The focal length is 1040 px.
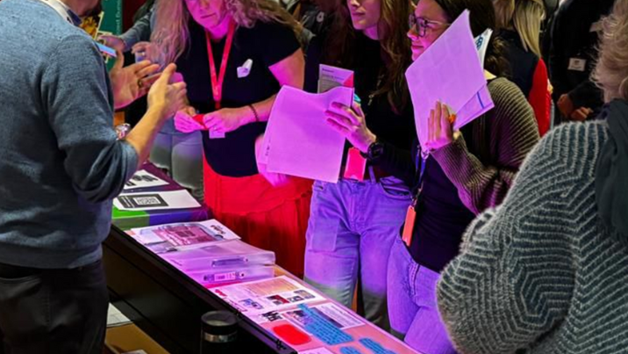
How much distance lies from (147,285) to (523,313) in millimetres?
1456

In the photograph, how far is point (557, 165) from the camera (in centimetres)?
133

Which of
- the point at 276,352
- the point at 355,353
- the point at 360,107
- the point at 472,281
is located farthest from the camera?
the point at 360,107

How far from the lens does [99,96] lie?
2.11 metres

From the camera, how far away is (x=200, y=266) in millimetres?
2701

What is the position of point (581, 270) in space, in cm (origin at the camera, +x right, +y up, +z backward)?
(35, -12, -133)

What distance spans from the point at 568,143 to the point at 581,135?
0.02m

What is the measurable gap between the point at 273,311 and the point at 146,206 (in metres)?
0.69

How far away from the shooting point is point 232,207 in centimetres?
327

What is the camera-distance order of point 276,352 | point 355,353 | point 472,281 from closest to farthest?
point 472,281 < point 276,352 < point 355,353

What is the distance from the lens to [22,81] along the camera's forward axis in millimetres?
2084

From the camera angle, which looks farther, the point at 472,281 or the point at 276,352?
the point at 276,352

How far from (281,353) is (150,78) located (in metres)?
0.83

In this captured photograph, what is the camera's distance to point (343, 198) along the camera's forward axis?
9.45 feet

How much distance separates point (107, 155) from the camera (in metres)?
2.10

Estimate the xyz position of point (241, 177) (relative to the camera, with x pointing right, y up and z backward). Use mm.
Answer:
(-223, 1, -3213)

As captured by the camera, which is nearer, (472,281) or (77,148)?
(472,281)

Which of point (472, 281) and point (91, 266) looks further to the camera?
point (91, 266)

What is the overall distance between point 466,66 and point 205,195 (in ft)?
4.30

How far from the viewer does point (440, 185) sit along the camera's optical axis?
2.58 m

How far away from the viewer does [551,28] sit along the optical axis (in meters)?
5.83

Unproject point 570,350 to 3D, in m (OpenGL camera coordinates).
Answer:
(0.34, -0.23, -1.36)

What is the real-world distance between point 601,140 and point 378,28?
1676mm
